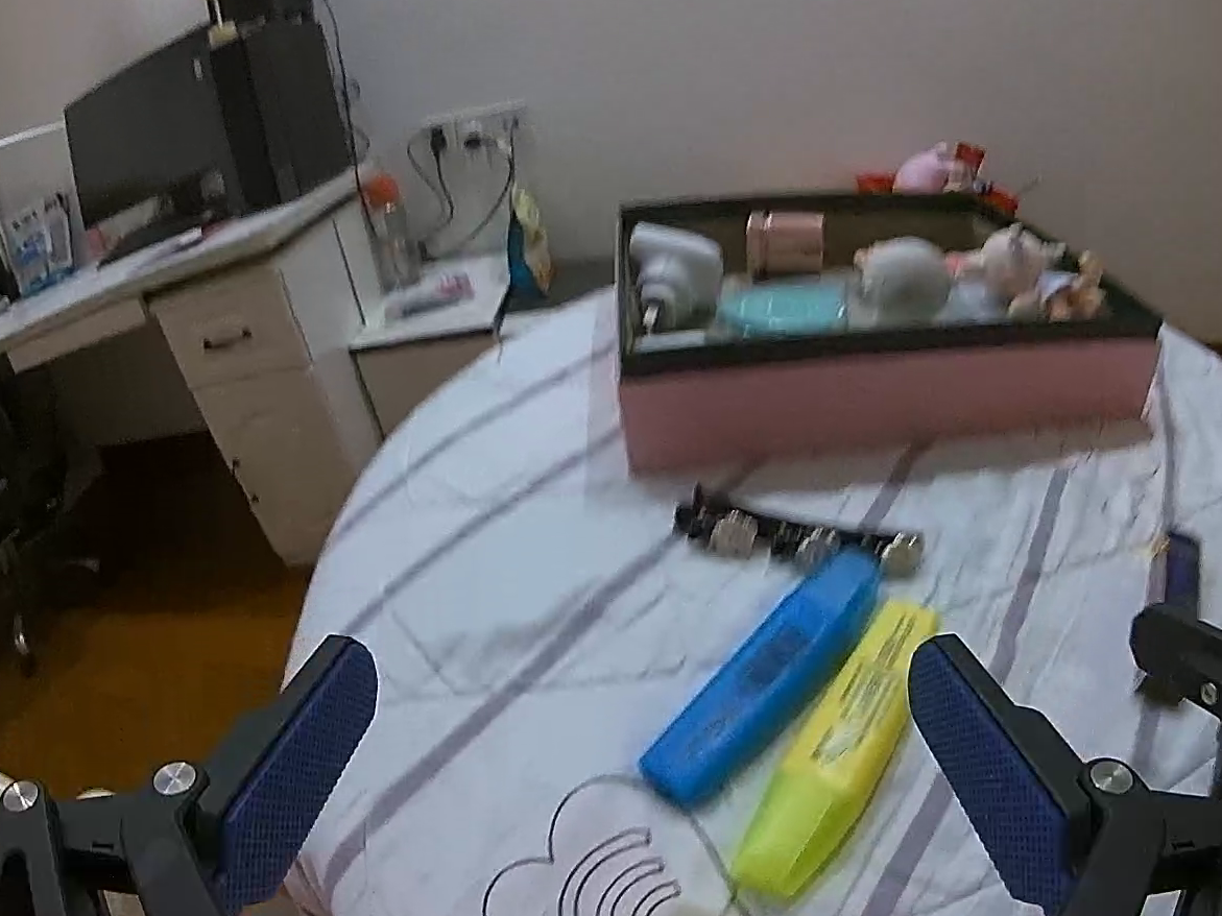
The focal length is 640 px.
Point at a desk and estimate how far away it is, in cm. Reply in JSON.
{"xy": [129, 288], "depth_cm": 86.5}
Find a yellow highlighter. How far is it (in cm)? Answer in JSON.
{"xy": [835, 774], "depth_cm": 14.4}
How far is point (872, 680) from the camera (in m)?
0.17
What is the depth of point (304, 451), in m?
1.10
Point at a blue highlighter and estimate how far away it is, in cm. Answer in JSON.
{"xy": [762, 675], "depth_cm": 17.4}
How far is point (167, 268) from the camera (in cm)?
85.3
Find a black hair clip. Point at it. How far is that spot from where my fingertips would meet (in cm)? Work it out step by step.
Where the fingertips would meet: pixel (634, 621), depth ≈ 13.1 cm
Black hair clip: pixel (793, 537), depth ≈ 22.2 cm
Ahead = object depth − fingertip depth = 22.2 − 13.1 = 9.1 cm
Right of the fingertips ≈ 5.6 cm
Down from the fingertips ≈ -0.5 cm
Distance = √(ahead² + right² + down²) = √(9.1² + 5.6² + (-0.5)²) = 10.7 cm
